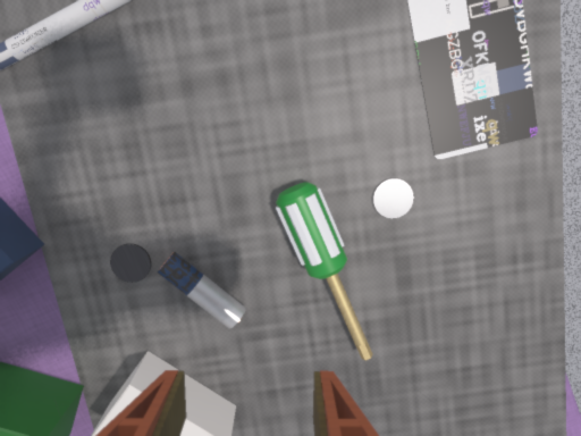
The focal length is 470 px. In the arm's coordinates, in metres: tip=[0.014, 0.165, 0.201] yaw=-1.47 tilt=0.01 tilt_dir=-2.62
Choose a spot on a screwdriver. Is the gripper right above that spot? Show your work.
Screwdriver: pixel (319, 248)
Where the gripper would land: (266, 255)
Offset right in the image: about 0.027 m
Offset up in the image: about 0.011 m
Image right, in the arm's axes = (cos(yaw), sin(yaw)) = (cos(-1.47), sin(-1.47)) = (0.101, -0.995)
Image up, in the arm's axes = (-sin(yaw), cos(yaw)) = (0.995, 0.101)
Move = offset right * image right + offset up * image up = 0.027 * (0.101, -0.995) + 0.011 * (0.995, 0.101) = (0.014, -0.026) m
Goal = tip + move = (0.014, 0.165) + (0.014, -0.026) = (0.028, 0.139) m
Length of the move = sqrt(0.014^2 + (-0.026)^2) = 0.030 m
Lined up (within 0.02 m)? 0.030 >= 0.02, so no
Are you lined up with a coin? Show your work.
Coin: pixel (131, 262)
Where the gripper would land: (266, 255)
Offset right in the image: about -0.074 m
Offset up in the image: about -0.004 m
Image right, in the arm's axes = (cos(yaw), sin(yaw)) = (cos(-1.47), sin(-1.47)) = (0.101, -0.995)
Image up, in the arm's axes = (-sin(yaw), cos(yaw)) = (0.995, 0.101)
Move = offset right * image right + offset up * image up = -0.074 * (0.101, -0.995) + (-0.004) * (0.995, 0.101) = (-0.011, 0.073) m
Goal = tip + move = (0.014, 0.165) + (-0.011, 0.073) = (0.003, 0.238) m
Length of the move = sqrt((-0.011)^2 + 0.073^2) = 0.074 m
Lined up (within 0.02 m)? 0.074 >= 0.02, so no
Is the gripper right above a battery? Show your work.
Battery: pixel (202, 290)
Where the gripper would land: (266, 255)
Offset right in the image: about -0.034 m
Offset up in the image: about -0.015 m
Image right, in the arm's axes = (cos(yaw), sin(yaw)) = (cos(-1.47), sin(-1.47)) = (0.101, -0.995)
Image up, in the arm's axes = (-sin(yaw), cos(yaw)) = (0.995, 0.101)
Move = offset right * image right + offset up * image up = -0.034 * (0.101, -0.995) + (-0.015) * (0.995, 0.101) = (-0.018, 0.032) m
Goal = tip + move = (0.014, 0.165) + (-0.018, 0.032) = (-0.004, 0.197) m
Length of the move = sqrt((-0.018)^2 + 0.032^2) = 0.037 m
Lined up (within 0.02 m)? 0.037 >= 0.02, so no
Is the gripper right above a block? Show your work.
Block: pixel (200, 401)
Where the gripper would land: (266, 255)
Offset right in the image: about -0.036 m
Offset up in the image: about -0.080 m
Image right, in the arm's axes = (cos(yaw), sin(yaw)) = (cos(-1.47), sin(-1.47)) = (0.101, -0.995)
Image up, in the arm's axes = (-sin(yaw), cos(yaw)) = (0.995, 0.101)
Move = offset right * image right + offset up * image up = -0.036 * (0.101, -0.995) + (-0.080) * (0.995, 0.101) = (-0.083, 0.028) m
Goal = tip + move = (0.014, 0.165) + (-0.083, 0.028) = (-0.069, 0.193) m
Length of the move = sqrt((-0.083)^2 + 0.028^2) = 0.088 m
Lined up (within 0.02 m)? 0.088 >= 0.02, so no
